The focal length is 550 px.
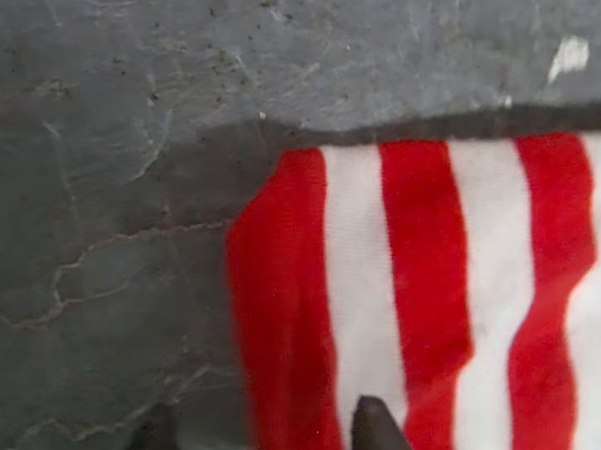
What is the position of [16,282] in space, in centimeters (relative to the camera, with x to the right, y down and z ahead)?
(-5.8, 1.0, 11.3)

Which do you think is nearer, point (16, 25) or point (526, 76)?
point (16, 25)

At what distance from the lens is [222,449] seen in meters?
0.131

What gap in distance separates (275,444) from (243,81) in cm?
6.9

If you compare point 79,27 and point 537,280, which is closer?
point 79,27

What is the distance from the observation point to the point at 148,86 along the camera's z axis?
110 mm

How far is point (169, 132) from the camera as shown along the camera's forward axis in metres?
0.113

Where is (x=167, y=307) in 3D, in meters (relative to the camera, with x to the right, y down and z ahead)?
(-0.029, 0.016, 0.121)

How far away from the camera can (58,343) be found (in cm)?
11.7

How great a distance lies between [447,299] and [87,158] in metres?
0.079

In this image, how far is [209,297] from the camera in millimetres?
123

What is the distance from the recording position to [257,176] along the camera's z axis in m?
0.120

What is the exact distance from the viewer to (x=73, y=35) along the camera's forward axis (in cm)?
10.5

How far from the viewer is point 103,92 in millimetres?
108

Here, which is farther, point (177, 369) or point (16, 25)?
point (177, 369)

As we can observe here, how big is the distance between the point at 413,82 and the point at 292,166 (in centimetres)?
3.4

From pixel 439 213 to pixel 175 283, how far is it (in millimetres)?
57

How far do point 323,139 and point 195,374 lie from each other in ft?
0.182

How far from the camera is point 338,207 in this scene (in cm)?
11.5

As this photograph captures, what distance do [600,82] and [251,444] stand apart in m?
0.114

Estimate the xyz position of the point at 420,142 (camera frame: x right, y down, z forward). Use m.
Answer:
(0.026, -0.018, 0.123)
